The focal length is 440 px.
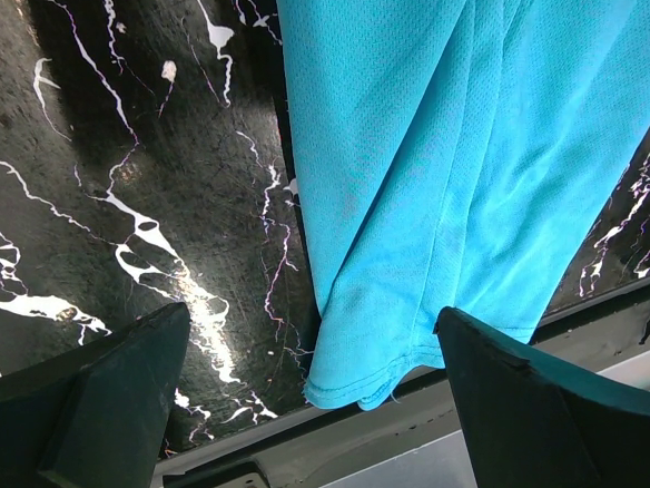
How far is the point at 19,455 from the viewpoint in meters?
0.06

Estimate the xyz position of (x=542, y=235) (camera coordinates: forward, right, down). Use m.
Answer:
(0.265, 0.132, -0.005)

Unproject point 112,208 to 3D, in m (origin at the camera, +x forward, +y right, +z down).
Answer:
(0.173, -0.085, -0.014)

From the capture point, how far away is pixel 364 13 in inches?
5.53

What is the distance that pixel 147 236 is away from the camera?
0.611ft

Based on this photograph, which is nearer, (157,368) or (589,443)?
(589,443)

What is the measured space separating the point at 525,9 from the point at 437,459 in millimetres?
483

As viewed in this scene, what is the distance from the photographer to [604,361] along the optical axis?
473 millimetres

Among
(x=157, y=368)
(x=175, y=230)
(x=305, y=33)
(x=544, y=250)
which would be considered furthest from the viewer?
(x=544, y=250)

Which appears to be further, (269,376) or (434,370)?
(434,370)

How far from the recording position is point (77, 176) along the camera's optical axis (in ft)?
0.52

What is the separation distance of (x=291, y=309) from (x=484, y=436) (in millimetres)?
152

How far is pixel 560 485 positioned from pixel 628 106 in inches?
8.37

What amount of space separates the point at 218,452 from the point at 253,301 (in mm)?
169

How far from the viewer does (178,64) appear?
0.15 metres

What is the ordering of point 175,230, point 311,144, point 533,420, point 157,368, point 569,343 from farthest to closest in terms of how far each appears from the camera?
1. point 569,343
2. point 175,230
3. point 311,144
4. point 157,368
5. point 533,420

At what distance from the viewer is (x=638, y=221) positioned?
0.31 m

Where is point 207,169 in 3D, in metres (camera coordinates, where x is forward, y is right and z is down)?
(0.176, -0.048, -0.030)

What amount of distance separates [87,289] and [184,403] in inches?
4.57

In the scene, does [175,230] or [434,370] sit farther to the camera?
[434,370]

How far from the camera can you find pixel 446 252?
232mm

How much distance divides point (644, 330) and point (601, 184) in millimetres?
300

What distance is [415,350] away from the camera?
295 millimetres
